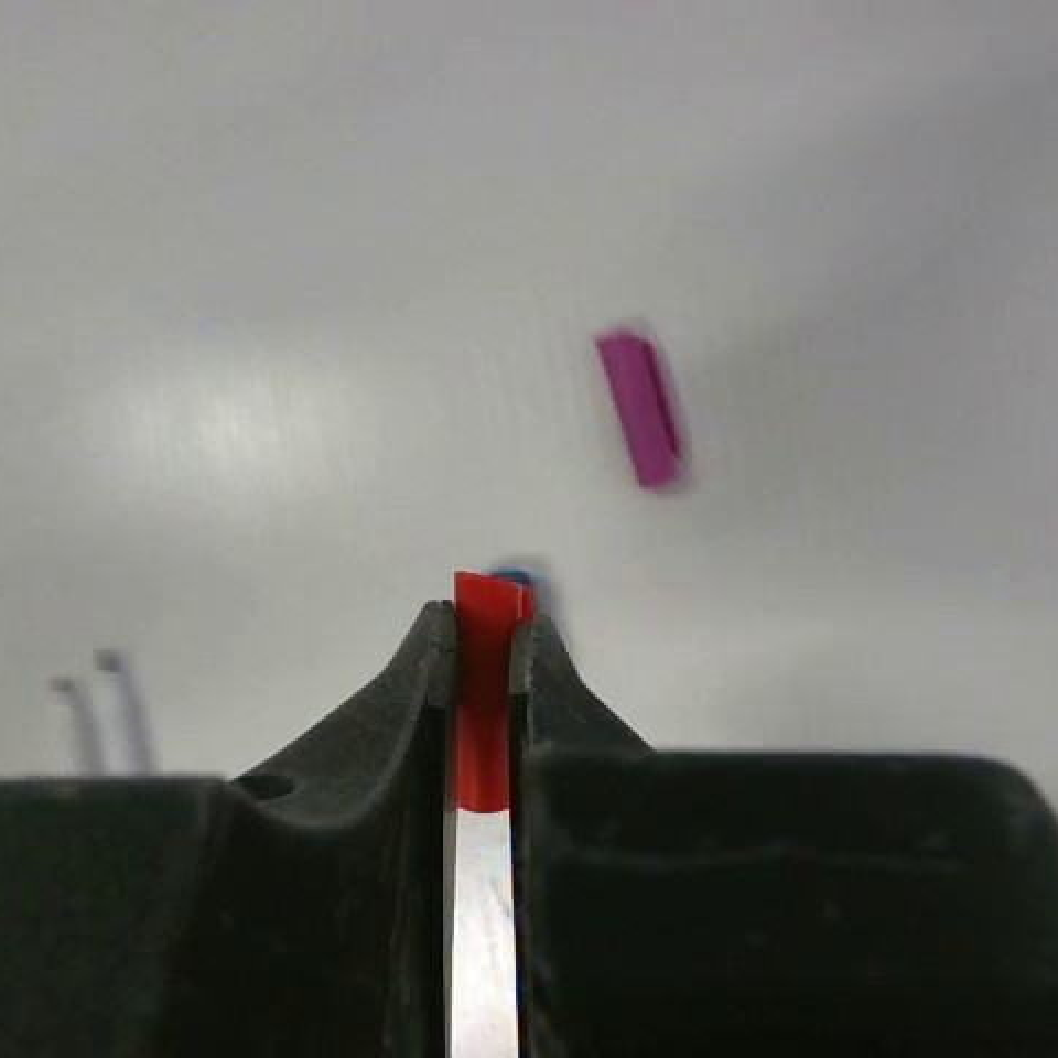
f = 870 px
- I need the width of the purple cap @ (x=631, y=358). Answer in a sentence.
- Edge to edge, the purple cap @ (x=631, y=358) spans 15 mm.
